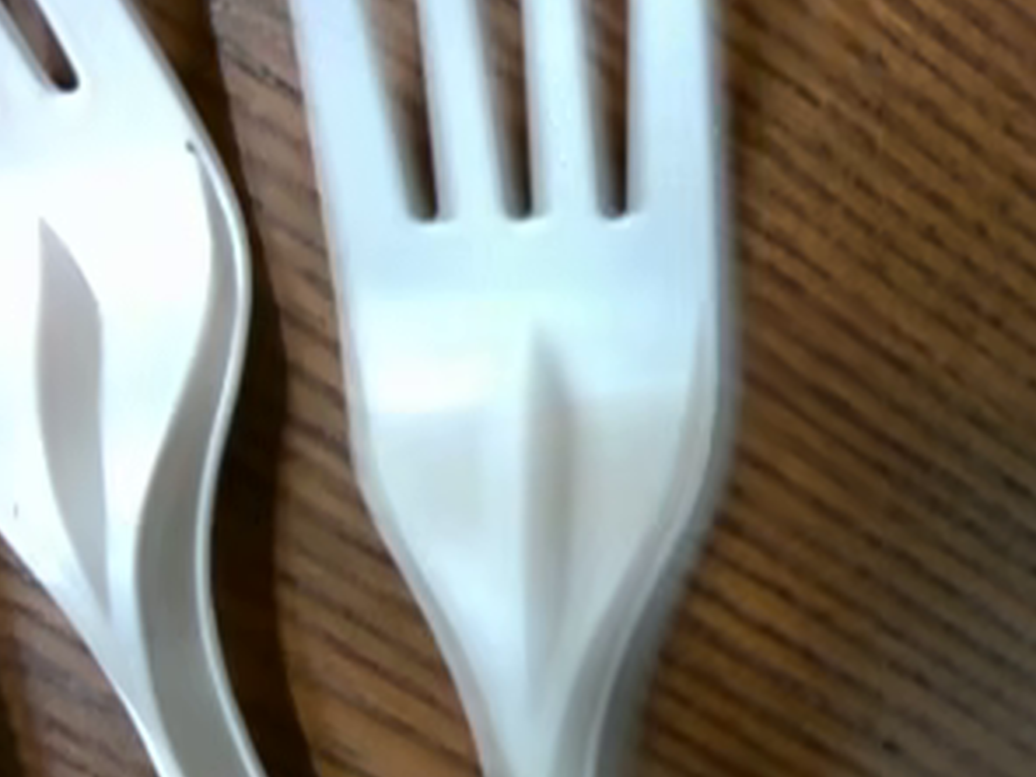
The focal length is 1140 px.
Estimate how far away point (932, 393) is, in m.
0.086
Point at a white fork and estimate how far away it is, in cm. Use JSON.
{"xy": [537, 323], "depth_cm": 8.0}
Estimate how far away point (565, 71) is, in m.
0.076
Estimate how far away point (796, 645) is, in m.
0.092
